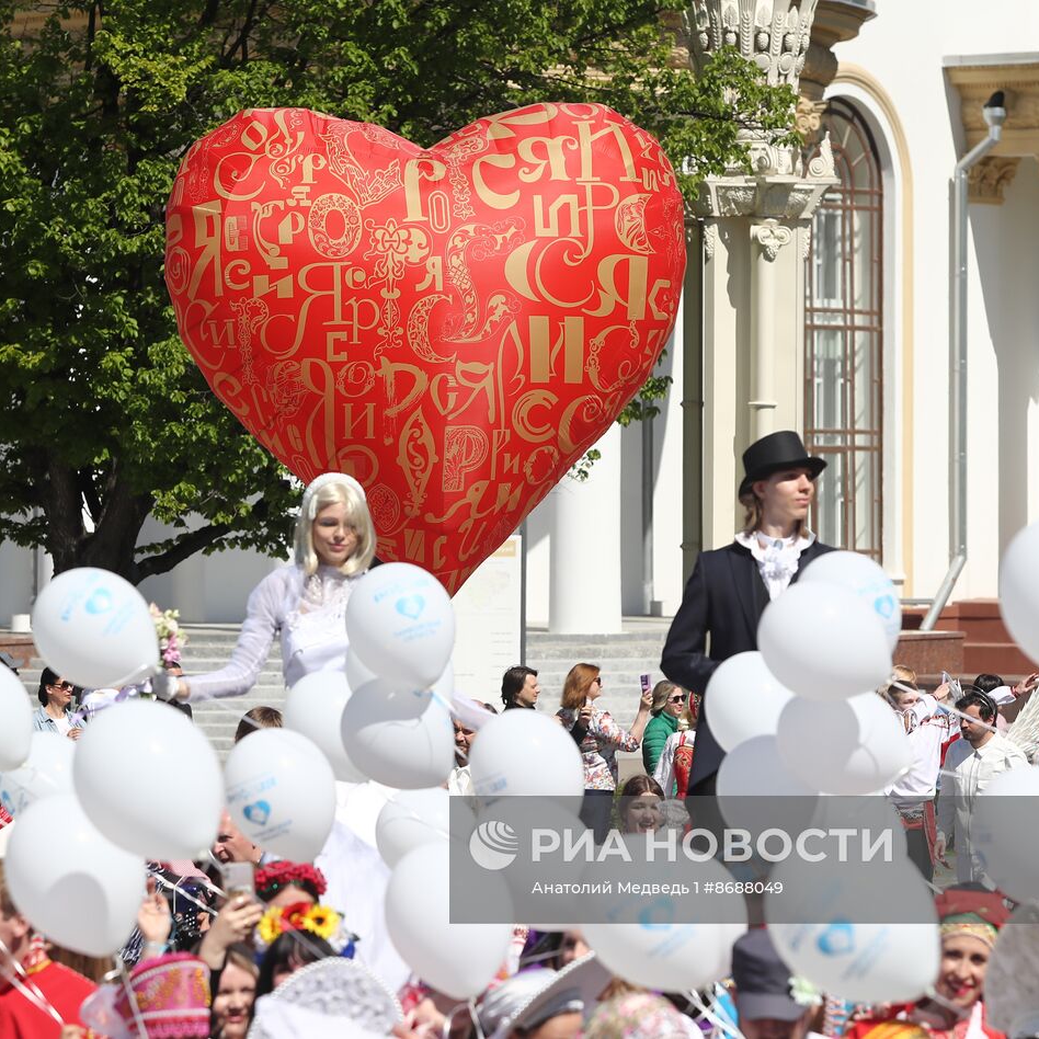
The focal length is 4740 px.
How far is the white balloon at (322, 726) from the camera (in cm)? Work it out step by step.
Edges: (322, 670), (342, 781)
Physical size: about 31.3 cm
Size in the image = sqrt((342 - 322)^2 + (781 - 670)^2) = 113 px
Distance from the camera = focal length * physical size / size in the image = 4740 * 31.3 / 113 = 1312.9 cm
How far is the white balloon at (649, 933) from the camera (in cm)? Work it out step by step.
Edges: (594, 953), (743, 896)
Physical size: about 33.6 cm
Size in the image = sqrt((743 - 594)^2 + (953 - 896)^2) = 160 px
Distance from the camera = focal length * physical size / size in the image = 4740 * 33.6 / 160 = 995.4 cm
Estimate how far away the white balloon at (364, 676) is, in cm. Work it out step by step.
Edges: (345, 670), (452, 687)
Physical size: about 30.1 cm
Size in the image = sqrt((452 - 345)^2 + (687 - 670)^2) = 108 px
Distance from the camera = focal length * physical size / size in the image = 4740 * 30.1 / 108 = 1321.1 cm
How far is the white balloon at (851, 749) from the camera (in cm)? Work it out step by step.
Edges: (777, 744), (910, 744)
Physical size: about 30.9 cm
Size in the image = 910 - 777 = 133 px
Distance from the camera = focal length * physical size / size in the image = 4740 * 30.9 / 133 = 1101.2 cm
